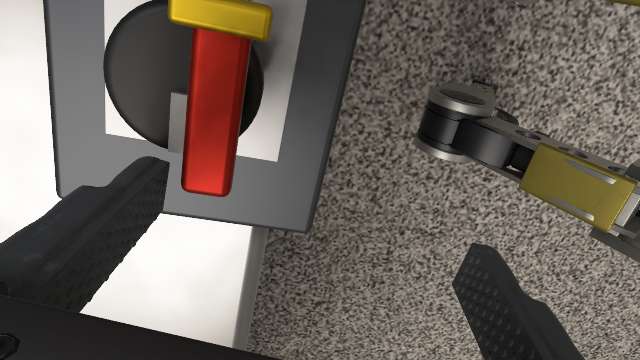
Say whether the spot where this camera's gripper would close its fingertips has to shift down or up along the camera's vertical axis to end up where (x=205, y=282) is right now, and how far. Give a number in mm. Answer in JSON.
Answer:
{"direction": "down", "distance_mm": 41}

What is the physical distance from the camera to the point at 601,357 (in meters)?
1.59

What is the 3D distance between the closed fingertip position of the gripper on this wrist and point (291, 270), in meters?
1.19

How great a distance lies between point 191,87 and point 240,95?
14 millimetres

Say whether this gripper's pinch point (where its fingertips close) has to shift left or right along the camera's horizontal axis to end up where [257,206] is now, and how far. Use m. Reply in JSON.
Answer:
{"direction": "left", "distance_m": 0.029}

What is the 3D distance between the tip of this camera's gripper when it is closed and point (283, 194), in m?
0.05

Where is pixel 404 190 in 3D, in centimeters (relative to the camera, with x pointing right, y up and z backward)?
(24.5, -3.0, -120.7)

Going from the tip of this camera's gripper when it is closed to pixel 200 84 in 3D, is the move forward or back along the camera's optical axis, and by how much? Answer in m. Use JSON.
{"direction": "back", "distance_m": 0.034}

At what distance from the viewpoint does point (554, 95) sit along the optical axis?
3.635ft

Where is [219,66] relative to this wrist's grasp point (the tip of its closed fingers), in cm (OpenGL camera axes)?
(-2.7, 4.8, 3.6)

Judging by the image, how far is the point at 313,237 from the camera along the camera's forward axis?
4.129ft

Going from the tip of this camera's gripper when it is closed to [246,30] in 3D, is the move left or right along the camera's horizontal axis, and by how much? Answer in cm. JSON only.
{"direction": "left", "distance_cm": 1.8}

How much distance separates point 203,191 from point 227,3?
0.06 m

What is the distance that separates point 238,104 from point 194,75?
1.4 cm

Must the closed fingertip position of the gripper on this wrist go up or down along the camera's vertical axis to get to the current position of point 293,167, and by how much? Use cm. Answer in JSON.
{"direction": "up", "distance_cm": 2.2}

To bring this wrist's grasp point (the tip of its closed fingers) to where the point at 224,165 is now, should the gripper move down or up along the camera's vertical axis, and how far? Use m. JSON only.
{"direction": "up", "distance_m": 0.021}

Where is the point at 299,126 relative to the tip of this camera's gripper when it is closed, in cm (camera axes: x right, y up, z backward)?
(-0.8, 4.0, -3.0)

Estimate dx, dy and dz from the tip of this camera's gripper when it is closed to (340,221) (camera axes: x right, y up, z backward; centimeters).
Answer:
(6.2, -10.7, -108.8)

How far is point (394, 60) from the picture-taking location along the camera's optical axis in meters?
1.04

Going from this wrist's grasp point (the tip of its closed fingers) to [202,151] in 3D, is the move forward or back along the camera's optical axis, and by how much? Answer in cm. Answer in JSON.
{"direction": "back", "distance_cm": 2.5}
